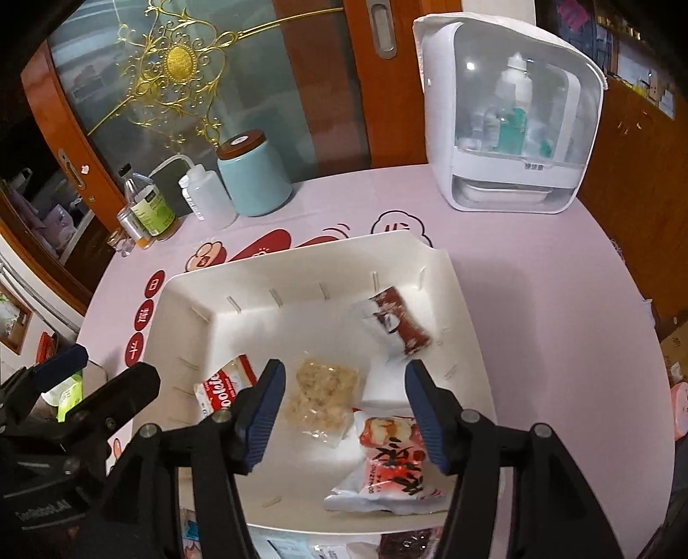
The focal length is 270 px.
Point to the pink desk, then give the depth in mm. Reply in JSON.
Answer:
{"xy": [538, 280], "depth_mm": 277}

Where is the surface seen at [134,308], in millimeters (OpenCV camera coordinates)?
(-398, 23, 381)

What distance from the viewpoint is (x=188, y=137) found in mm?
399

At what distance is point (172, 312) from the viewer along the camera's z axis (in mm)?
266

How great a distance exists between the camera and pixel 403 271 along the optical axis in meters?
0.283

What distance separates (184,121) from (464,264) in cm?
56.6

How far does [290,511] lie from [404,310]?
0.795 feet

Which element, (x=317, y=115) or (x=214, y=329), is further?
(x=317, y=115)

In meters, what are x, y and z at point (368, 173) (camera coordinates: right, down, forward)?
(0.044, -0.233, 0.458)

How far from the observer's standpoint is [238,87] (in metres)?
0.331

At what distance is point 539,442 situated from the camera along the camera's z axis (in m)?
0.055

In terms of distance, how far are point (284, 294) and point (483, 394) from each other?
0.766 ft

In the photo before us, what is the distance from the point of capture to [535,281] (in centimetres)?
27.7

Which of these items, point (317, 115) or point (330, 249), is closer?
point (330, 249)

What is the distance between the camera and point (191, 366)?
0.919ft

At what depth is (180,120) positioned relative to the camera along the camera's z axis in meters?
0.359

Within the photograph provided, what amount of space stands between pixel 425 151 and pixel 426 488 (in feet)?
1.721

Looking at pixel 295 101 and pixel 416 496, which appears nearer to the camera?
pixel 416 496
